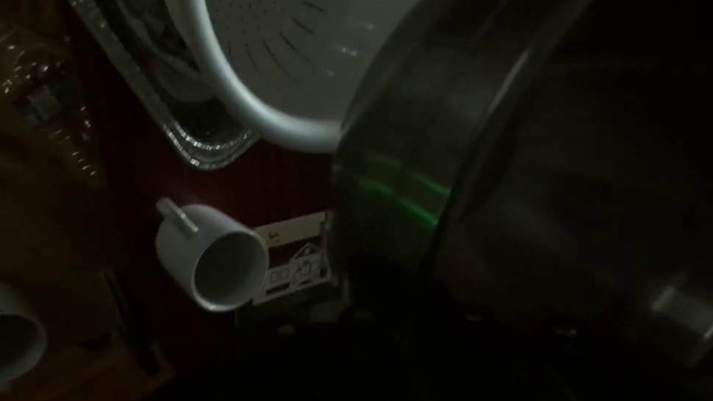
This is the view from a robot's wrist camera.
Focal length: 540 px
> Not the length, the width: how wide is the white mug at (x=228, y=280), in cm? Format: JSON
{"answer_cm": 7.8}
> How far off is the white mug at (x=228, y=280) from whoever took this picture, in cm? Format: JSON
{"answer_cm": 54.8}
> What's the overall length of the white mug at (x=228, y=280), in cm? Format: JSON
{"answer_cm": 11.5}
